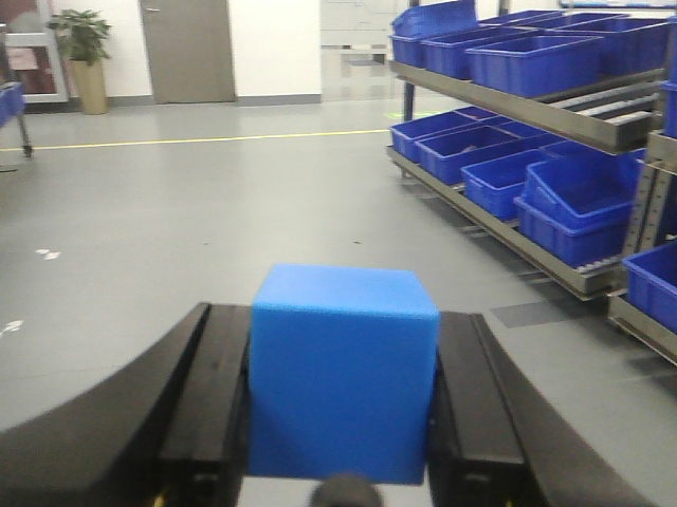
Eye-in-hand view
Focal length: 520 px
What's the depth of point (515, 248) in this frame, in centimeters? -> 216.8
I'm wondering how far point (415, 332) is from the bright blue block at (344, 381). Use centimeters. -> 1.6
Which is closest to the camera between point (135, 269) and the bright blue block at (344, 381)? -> bright blue block at (344, 381)
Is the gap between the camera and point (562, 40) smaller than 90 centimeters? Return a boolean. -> false
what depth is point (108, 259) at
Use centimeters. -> 229.6
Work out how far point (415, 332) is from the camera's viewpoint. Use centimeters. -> 9.2
